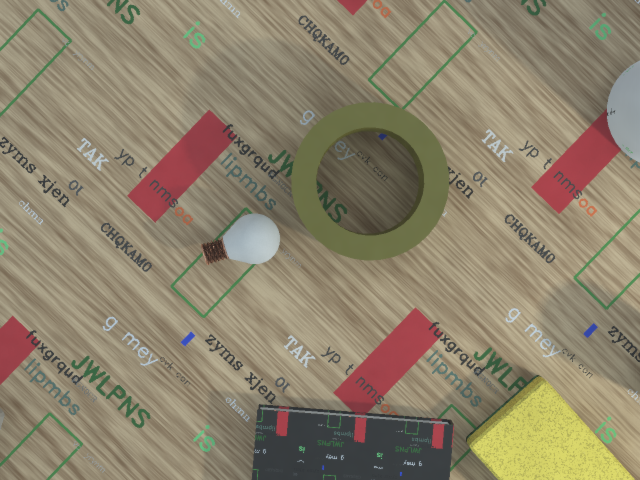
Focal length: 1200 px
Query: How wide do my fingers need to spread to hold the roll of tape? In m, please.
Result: 0.110
